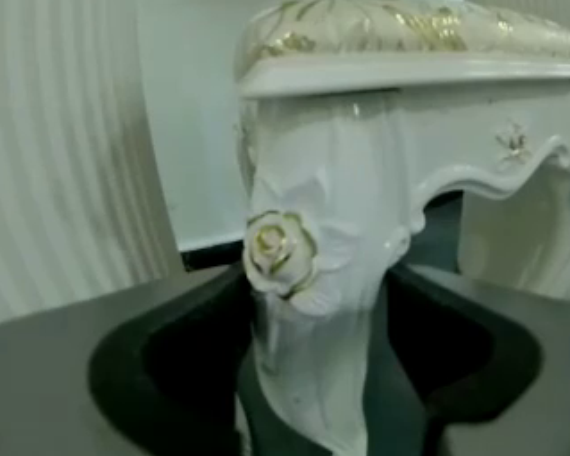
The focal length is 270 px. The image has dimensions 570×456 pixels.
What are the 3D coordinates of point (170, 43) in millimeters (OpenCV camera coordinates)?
(-198, -280, 355)

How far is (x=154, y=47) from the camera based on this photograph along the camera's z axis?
1.151 feet

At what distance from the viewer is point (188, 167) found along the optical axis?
482 mm

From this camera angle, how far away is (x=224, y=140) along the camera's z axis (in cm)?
47.3

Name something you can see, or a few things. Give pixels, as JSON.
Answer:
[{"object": "moulded rose", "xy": [277, 249]}]

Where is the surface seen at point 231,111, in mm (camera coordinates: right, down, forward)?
(-101, -200, 447)

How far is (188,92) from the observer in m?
0.409

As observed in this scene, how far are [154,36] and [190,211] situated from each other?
322 millimetres

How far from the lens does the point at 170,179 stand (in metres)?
0.485

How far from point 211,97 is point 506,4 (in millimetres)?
474

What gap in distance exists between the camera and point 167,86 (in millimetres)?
393

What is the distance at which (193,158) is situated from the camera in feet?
1.561

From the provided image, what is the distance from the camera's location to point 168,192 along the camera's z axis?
497mm

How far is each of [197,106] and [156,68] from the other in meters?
0.094
